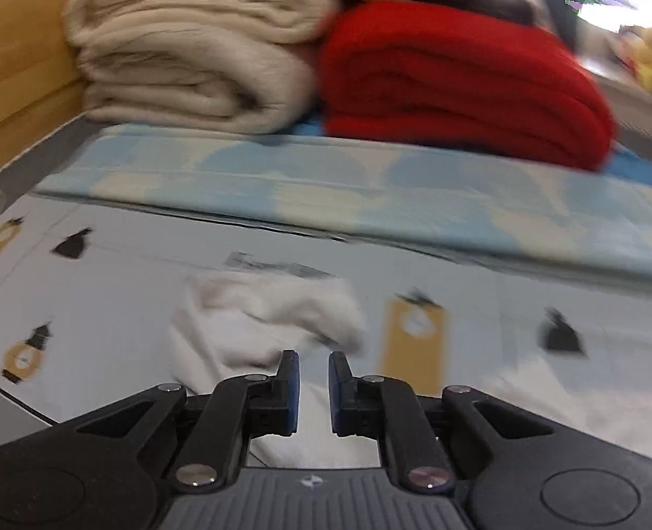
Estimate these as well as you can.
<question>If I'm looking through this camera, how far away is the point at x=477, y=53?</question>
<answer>~523 mm</answer>
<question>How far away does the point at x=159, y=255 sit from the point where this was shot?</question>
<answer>~450 mm</answer>
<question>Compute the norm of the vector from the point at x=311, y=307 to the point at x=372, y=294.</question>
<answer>~73 mm</answer>
